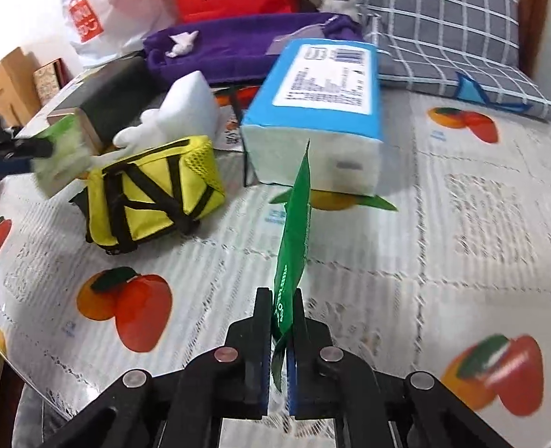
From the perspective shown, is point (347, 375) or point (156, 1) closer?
point (347, 375)

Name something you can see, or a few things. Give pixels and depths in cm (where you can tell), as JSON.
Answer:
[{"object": "white plush toy", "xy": [182, 103], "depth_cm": 21.5}, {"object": "fruit-printed plastic tablecloth", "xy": [485, 194], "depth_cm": 19.1}, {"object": "blue-and-white wrapped tissue brick", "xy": [319, 103], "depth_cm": 17.9}, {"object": "thin dark green foil sachet", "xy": [293, 227]}, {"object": "purple towel", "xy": [243, 42], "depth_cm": 40.3}]

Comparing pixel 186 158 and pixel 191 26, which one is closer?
pixel 186 158

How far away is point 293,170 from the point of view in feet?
0.655

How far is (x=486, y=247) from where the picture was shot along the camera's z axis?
6.50 inches

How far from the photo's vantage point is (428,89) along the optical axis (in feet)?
0.877

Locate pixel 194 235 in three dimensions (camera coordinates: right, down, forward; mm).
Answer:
(-56, 8, 199)

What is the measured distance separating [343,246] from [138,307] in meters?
0.139

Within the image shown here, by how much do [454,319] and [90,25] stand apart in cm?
69.4

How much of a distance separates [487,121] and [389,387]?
31.1cm

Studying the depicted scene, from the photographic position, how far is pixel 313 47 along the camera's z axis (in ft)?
0.772

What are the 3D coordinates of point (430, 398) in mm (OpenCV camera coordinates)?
(36, 41, 52)

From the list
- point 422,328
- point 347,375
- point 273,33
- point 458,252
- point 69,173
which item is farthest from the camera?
point 273,33

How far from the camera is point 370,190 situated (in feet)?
0.645

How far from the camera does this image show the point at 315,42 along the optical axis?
9.55 inches

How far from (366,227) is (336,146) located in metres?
0.057

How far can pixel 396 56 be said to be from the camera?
28.9 cm

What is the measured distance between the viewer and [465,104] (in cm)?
26.2
